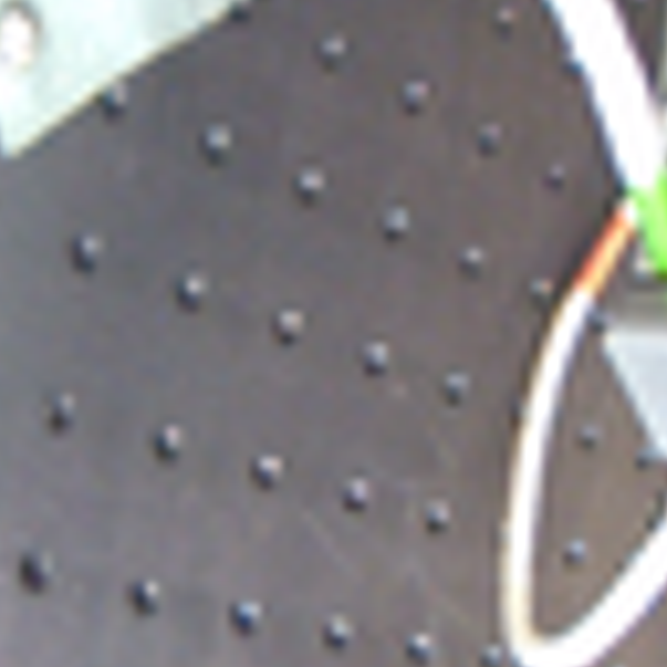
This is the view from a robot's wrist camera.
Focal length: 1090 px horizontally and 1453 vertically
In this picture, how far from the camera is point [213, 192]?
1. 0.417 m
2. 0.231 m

2. 0.231 m

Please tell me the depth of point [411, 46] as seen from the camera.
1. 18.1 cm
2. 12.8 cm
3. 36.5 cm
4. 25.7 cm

4. 25.7 cm

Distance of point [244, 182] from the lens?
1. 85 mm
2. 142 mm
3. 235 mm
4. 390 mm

3. 235 mm

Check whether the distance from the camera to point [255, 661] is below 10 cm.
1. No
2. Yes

1. No

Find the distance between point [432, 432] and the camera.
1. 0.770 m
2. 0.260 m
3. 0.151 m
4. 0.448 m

2. 0.260 m

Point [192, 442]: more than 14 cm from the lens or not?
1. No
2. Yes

2. Yes

